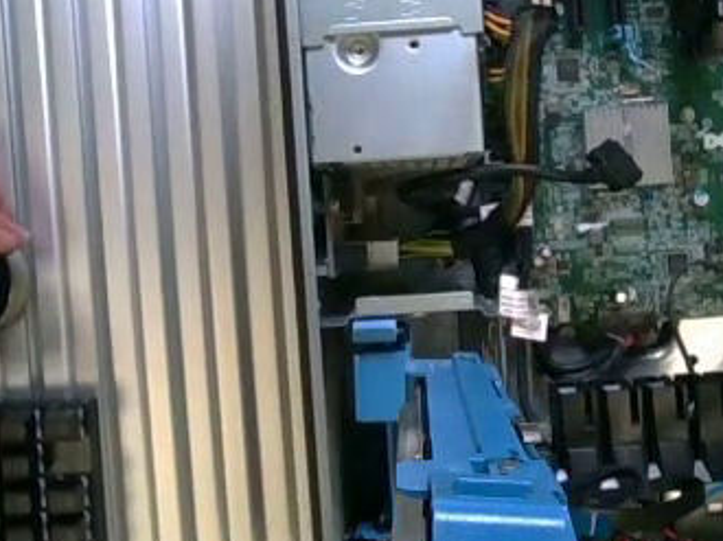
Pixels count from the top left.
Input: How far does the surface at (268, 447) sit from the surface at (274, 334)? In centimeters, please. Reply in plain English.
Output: The surface at (274, 334) and the surface at (268, 447) are 6.5 cm apart.
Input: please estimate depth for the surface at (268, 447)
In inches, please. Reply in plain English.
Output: The camera is separated from the surface at (268, 447) by 19.5 in.
